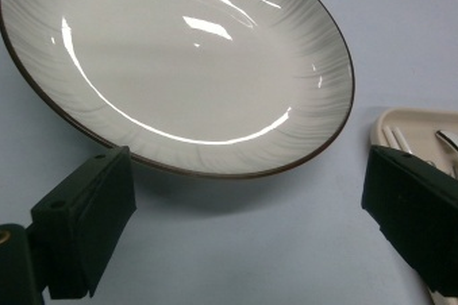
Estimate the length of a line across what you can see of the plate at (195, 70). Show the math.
Real span ≈ 15.9 cm
Edge pixels: (26, 79), (353, 79)
Span in pixels = 353 − 26 = 327 px
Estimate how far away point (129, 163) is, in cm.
9.0
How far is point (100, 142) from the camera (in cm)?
9.3
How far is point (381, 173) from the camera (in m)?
0.09
